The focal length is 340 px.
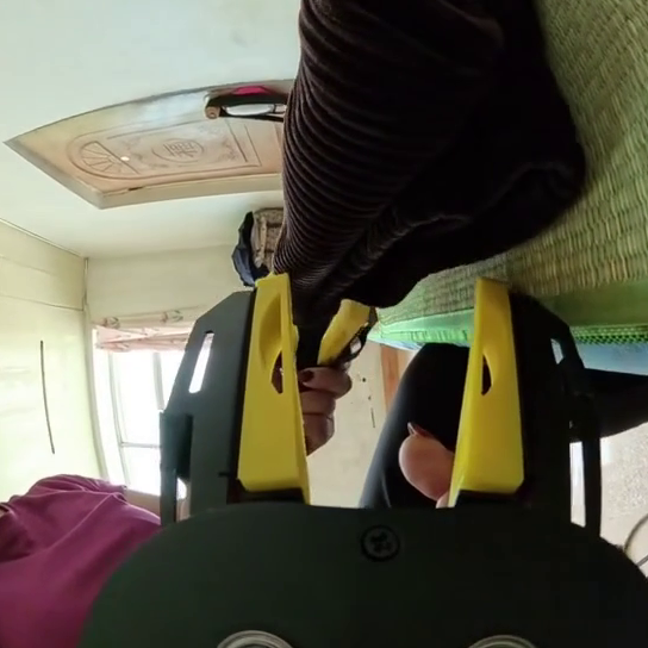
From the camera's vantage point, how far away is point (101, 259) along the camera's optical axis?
3.709m

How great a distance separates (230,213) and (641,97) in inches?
117.85

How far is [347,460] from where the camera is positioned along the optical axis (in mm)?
3399

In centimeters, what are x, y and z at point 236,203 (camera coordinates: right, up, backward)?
(-72.3, 94.0, -256.2)

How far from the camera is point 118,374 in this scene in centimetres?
396.4

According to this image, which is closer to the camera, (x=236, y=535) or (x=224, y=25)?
(x=236, y=535)

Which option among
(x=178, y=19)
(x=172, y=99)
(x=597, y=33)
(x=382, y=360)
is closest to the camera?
(x=597, y=33)

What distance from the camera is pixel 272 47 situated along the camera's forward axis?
3.430 feet

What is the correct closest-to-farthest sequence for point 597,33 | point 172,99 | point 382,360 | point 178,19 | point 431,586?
point 431,586
point 597,33
point 178,19
point 172,99
point 382,360

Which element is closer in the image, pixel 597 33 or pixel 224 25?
pixel 597 33

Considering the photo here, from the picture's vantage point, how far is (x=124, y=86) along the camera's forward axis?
1.172m

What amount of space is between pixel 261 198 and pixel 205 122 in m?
0.943

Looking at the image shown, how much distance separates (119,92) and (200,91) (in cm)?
40.5

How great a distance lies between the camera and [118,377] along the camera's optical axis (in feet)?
13.009

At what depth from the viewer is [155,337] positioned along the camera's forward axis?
3771mm

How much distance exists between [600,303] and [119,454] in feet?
16.559

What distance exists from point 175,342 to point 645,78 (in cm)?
413.1

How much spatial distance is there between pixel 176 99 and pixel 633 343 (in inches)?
73.15

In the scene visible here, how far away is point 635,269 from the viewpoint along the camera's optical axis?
94 mm

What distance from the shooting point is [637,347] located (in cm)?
10.9

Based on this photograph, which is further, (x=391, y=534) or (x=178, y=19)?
(x=178, y=19)

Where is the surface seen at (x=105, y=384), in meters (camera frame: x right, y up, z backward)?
(-2.790, -0.804, -3.858)

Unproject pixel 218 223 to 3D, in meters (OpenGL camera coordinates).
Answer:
(-1.001, 0.904, -2.997)
